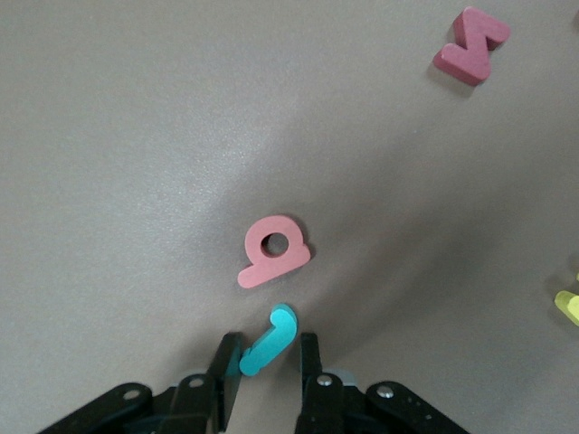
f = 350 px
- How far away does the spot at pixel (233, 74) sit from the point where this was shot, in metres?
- approx. 0.151 m
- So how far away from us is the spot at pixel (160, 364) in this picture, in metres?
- approx. 0.157 m
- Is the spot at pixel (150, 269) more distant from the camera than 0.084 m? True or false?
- true
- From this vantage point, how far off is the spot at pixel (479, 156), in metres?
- approx. 0.153 m
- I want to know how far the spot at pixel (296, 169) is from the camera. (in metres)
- approx. 0.153 m
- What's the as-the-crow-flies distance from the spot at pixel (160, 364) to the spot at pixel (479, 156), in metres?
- approx. 0.170 m
